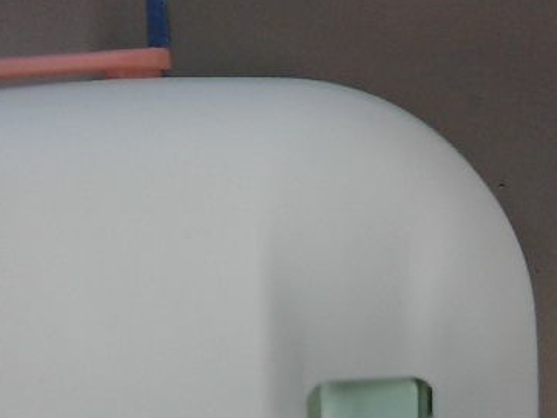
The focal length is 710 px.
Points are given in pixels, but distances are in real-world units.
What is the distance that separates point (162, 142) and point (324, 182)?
1.48 inches

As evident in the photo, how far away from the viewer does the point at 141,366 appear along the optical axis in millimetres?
163

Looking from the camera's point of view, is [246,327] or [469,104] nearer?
[246,327]

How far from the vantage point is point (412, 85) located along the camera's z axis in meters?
0.307

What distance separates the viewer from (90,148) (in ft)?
0.536

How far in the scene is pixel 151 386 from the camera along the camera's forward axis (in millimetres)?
164

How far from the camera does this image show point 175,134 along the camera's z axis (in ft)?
0.537

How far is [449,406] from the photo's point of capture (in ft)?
0.532

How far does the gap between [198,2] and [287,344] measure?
19.3 cm

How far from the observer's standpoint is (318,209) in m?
0.159

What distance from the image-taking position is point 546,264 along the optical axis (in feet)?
1.044

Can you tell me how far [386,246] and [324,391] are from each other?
3.6 cm

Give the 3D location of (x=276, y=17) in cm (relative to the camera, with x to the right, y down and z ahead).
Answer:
(-0.1, -8.1, 30.7)

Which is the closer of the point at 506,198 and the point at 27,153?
the point at 27,153

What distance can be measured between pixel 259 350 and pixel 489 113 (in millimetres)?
190

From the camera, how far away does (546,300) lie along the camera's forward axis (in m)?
0.322

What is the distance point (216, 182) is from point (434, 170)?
0.167 feet

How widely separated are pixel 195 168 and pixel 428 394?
0.074 metres

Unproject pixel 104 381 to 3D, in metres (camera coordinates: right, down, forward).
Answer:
(-0.040, 0.040, 0.165)

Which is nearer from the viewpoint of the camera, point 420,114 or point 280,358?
point 280,358

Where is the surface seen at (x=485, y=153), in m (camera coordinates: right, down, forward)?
(0.091, -0.024, 0.311)
